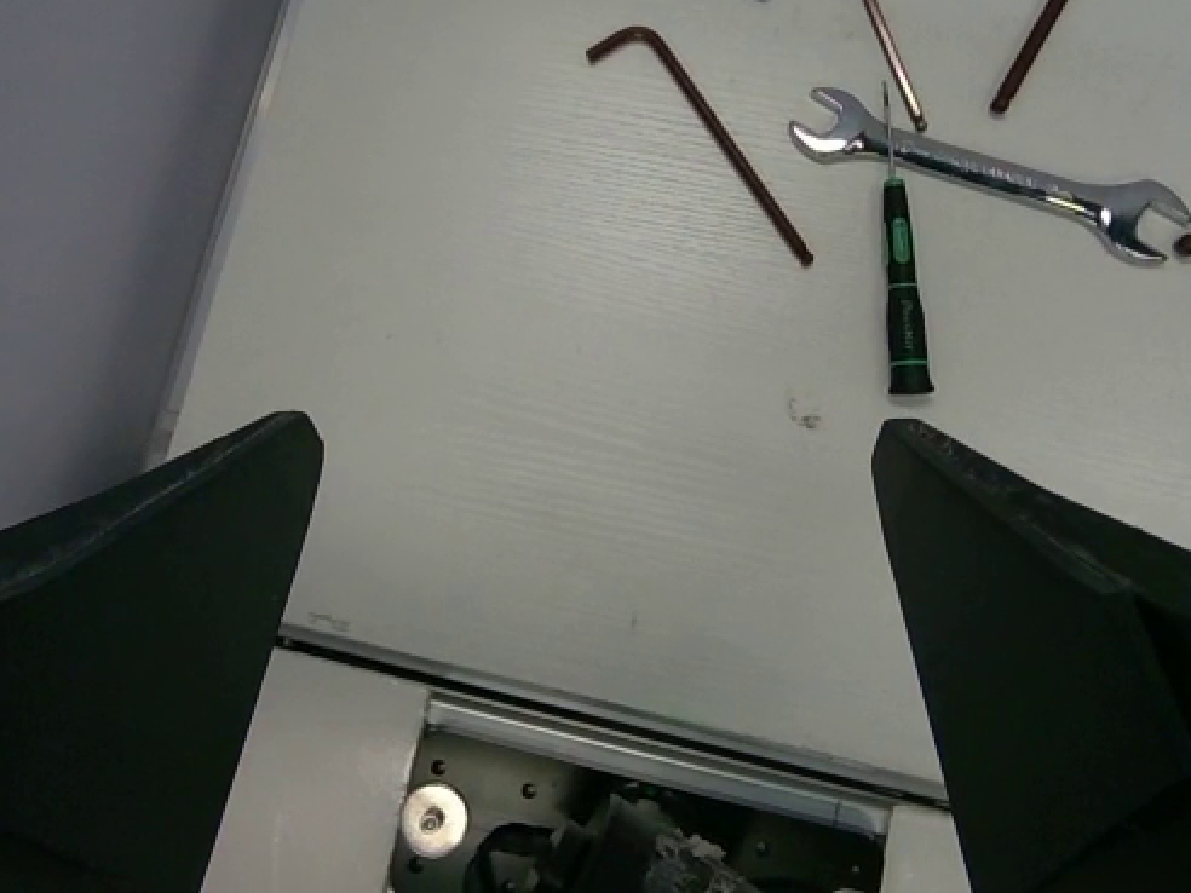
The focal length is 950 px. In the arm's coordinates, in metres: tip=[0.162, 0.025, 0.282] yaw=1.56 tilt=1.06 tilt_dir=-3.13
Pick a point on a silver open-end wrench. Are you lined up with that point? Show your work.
Silver open-end wrench: at (991, 177)
Where the gripper would land if lowered straight down: (647, 474)
Gap right in the image: about 0.157 m
Gap up in the image: about 0.135 m
Image right, in the arm's axes = (cos(yaw), sin(yaw)) = (cos(1.56), sin(1.56)) = (0.011, 1.000)
Image up, in the arm's axes = (-sin(yaw), cos(yaw)) = (-1.000, 0.011)
Move = gap right * image right + gap up * image up = 0.157 * (0.011, 1.000) + 0.135 * (-1.000, 0.011) = (-0.133, 0.158) m
Goal = tip + move = (0.162, 0.025) + (-0.133, 0.158) = (0.029, 0.183) m
Length of the move = sqrt((-0.133)^2 + 0.158^2) = 0.207 m
Lined up (within 0.02 m)? 0.207 >= 0.02, so no
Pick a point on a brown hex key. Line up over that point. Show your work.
Brown hex key: at (715, 127)
Where the gripper would land if lowered straight down: (647, 474)
Gap right in the image: about 0.031 m
Gap up in the image: about 0.160 m
Image right, in the arm's axes = (cos(yaw), sin(yaw)) = (cos(1.56), sin(1.56)) = (0.011, 1.000)
Image up, in the arm's axes = (-sin(yaw), cos(yaw)) = (-1.000, 0.011)
Move = gap right * image right + gap up * image up = 0.031 * (0.011, 1.000) + 0.160 * (-1.000, 0.011) = (-0.160, 0.033) m
Goal = tip + move = (0.162, 0.025) + (-0.160, 0.033) = (0.002, 0.058) m
Length of the move = sqrt((-0.160)^2 + 0.033^2) = 0.163 m
Already lined up (within 0.02 m)? 0.163 >= 0.02, so no
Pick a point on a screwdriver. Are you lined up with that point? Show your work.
Screwdriver: at (901, 301)
Where the gripper would land if lowered straight down: (647, 474)
Gap right in the image: about 0.111 m
Gap up in the image: about 0.075 m
Image right, in the arm's axes = (cos(yaw), sin(yaw)) = (cos(1.56), sin(1.56)) = (0.011, 1.000)
Image up, in the arm's axes = (-sin(yaw), cos(yaw)) = (-1.000, 0.011)
Move = gap right * image right + gap up * image up = 0.111 * (0.011, 1.000) + 0.075 * (-1.000, 0.011) = (-0.074, 0.112) m
Goal = tip + move = (0.162, 0.025) + (-0.074, 0.112) = (0.088, 0.137) m
Length of the move = sqrt((-0.074)^2 + 0.112^2) = 0.134 m
Lined up (within 0.02 m)? 0.134 >= 0.02, so no
